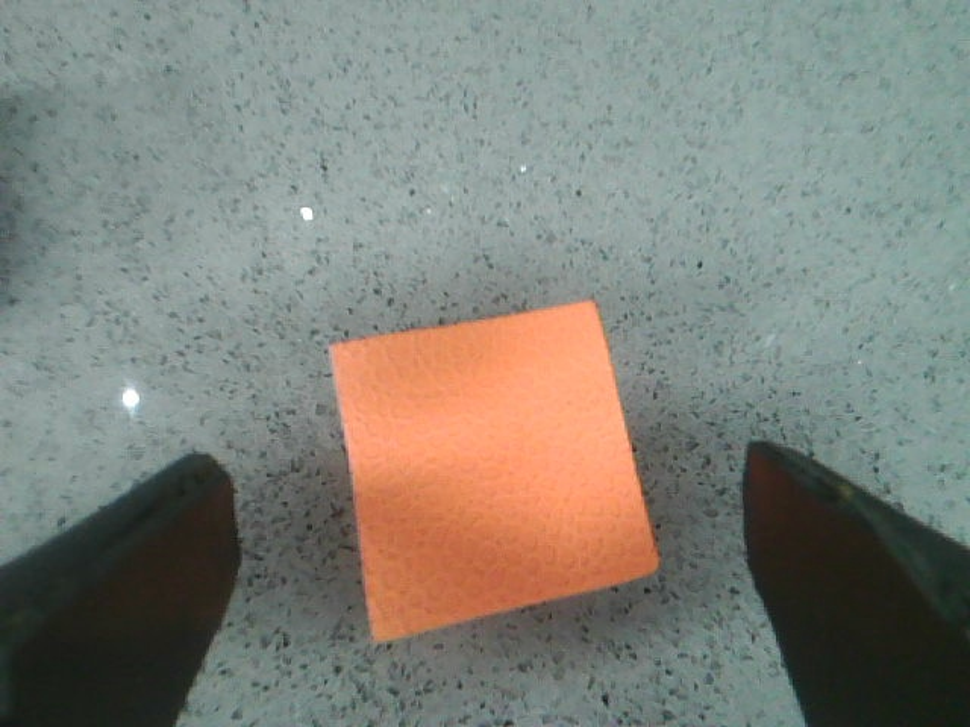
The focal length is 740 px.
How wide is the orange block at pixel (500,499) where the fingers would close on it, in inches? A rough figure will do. Something like 2 in.
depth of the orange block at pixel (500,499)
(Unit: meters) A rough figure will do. Looks like 0.15 m.
